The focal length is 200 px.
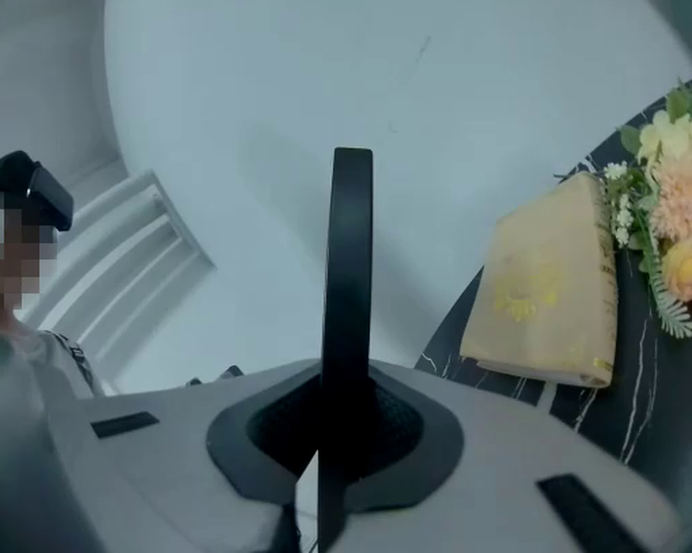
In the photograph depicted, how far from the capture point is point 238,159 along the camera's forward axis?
500mm

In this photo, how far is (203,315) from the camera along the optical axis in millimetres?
1061

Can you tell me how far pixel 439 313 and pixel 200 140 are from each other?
948 millimetres

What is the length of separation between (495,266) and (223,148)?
71.8cm

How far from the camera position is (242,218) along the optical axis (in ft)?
2.259

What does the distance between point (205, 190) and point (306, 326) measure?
0.796m

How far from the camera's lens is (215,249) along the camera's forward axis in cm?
99.1

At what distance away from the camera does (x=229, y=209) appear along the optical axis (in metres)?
0.687

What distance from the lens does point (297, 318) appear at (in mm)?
1089

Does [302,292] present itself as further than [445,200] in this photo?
Yes

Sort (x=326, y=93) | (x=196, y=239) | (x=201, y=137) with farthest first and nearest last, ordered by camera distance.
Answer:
1. (x=196, y=239)
2. (x=201, y=137)
3. (x=326, y=93)

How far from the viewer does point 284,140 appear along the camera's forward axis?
0.409 m

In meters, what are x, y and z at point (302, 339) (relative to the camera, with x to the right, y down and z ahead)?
(-0.238, 0.347, 1.113)

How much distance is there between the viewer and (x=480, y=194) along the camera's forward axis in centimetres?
33.0

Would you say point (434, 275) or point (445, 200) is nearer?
point (445, 200)

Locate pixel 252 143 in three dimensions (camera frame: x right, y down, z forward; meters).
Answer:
(-0.249, -0.345, 0.444)

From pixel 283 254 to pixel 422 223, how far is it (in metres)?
0.511
